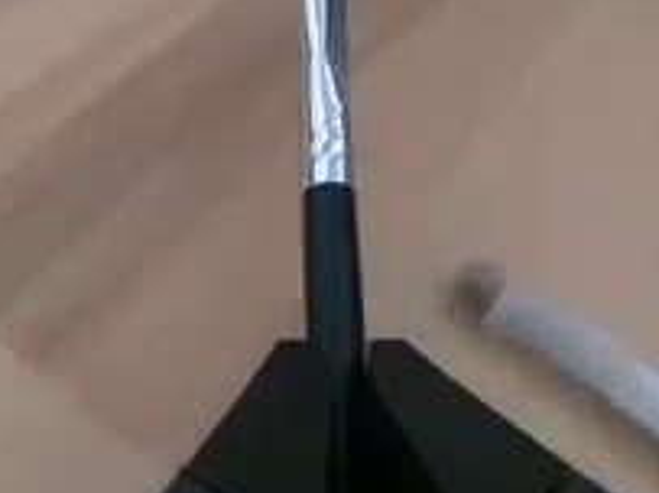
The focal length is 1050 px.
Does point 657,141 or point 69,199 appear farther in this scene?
point 657,141

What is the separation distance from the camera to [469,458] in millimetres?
79

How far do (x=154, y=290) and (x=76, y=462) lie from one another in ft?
0.087

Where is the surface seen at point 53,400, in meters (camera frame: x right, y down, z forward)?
(-0.033, 0.019, 0.126)

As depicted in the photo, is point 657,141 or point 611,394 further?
point 657,141

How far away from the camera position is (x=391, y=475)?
0.290ft

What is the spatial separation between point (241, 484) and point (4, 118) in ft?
0.311

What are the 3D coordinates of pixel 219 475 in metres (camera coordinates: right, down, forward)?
(-0.008, 0.016, 0.075)

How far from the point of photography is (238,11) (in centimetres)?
17.8

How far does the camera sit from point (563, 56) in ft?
0.624

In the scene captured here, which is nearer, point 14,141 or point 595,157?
point 14,141

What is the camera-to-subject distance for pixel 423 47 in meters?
0.183

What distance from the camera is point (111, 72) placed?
6.38 inches

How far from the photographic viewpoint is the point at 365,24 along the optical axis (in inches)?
7.23

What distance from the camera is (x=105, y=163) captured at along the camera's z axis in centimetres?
15.0

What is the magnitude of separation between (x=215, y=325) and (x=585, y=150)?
0.240 feet
